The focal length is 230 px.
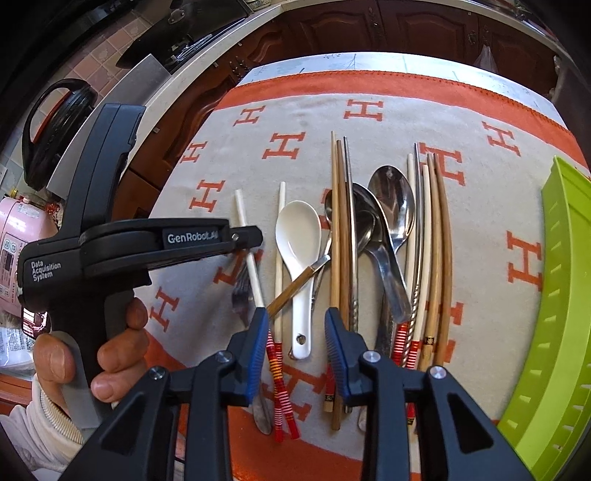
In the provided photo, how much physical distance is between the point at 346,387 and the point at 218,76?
2.052 feet

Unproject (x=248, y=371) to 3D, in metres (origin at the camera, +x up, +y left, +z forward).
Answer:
(-0.043, 0.018, 0.074)

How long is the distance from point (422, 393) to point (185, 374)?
9.2 cm

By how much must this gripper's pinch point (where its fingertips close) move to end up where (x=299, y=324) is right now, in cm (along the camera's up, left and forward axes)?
(-1.3, -0.1, 2.7)

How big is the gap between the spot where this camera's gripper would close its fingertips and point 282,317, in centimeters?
5.1

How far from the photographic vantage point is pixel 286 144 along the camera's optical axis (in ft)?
0.79

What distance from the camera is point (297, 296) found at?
0.17 meters

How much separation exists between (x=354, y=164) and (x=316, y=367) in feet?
0.60

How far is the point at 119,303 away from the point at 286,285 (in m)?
0.13

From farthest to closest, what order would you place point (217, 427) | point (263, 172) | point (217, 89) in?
point (217, 89)
point (263, 172)
point (217, 427)

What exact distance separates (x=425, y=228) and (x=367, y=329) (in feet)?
0.29

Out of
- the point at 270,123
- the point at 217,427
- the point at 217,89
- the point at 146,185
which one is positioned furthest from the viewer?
the point at 217,89

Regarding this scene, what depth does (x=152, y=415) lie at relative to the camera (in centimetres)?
4.5

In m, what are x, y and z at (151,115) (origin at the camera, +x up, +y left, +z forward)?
(0.257, 0.267, 0.292)

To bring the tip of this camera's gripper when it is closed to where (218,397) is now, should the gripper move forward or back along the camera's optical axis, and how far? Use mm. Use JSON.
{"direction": "back", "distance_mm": 71}

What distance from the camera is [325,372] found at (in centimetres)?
15.1

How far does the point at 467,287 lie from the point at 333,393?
126 millimetres

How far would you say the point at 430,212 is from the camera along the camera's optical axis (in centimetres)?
15.9

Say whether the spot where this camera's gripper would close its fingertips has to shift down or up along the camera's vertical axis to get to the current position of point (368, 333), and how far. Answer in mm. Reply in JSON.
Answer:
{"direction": "down", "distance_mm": 20}

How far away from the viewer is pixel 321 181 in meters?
0.21

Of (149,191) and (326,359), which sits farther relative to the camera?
(149,191)

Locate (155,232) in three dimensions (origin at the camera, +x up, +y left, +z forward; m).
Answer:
(0.010, 0.063, 0.087)

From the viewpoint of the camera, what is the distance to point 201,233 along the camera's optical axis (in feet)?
0.36

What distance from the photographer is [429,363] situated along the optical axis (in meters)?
0.12

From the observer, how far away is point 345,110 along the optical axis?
0.751 feet

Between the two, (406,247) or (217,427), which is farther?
(406,247)

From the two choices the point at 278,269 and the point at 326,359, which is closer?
the point at 326,359
